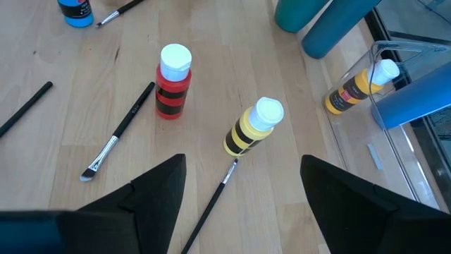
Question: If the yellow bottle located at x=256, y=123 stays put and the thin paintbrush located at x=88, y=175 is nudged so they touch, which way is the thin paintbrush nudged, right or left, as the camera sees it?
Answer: right

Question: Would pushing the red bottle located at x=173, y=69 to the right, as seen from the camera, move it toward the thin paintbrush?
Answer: no

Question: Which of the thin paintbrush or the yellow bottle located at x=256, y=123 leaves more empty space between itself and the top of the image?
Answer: the thin paintbrush

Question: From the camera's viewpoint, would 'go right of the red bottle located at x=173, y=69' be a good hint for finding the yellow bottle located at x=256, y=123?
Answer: yes

